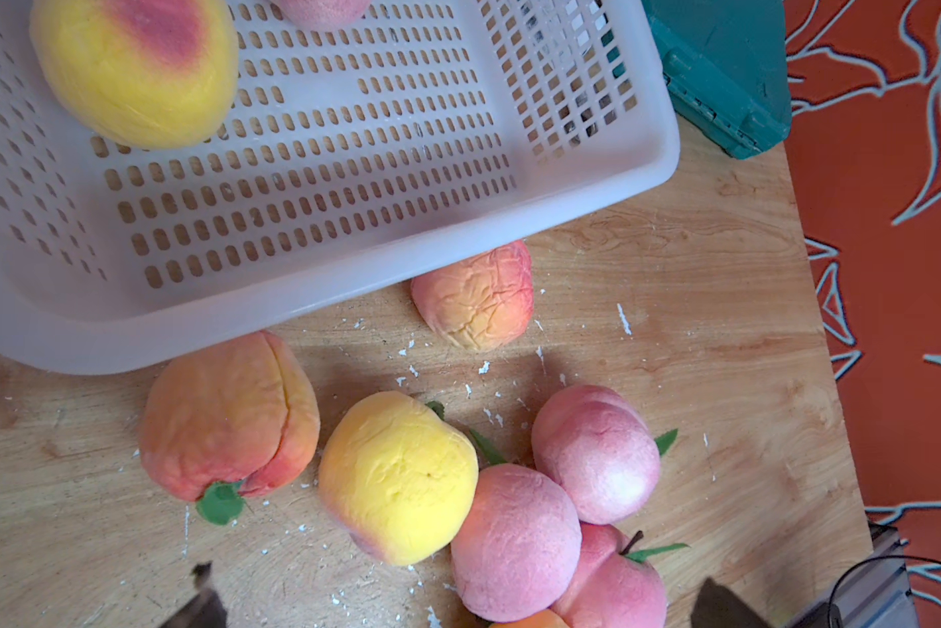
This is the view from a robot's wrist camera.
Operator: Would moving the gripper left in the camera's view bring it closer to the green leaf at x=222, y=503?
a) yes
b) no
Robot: a)
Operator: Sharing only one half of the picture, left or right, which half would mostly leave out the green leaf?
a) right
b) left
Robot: a)
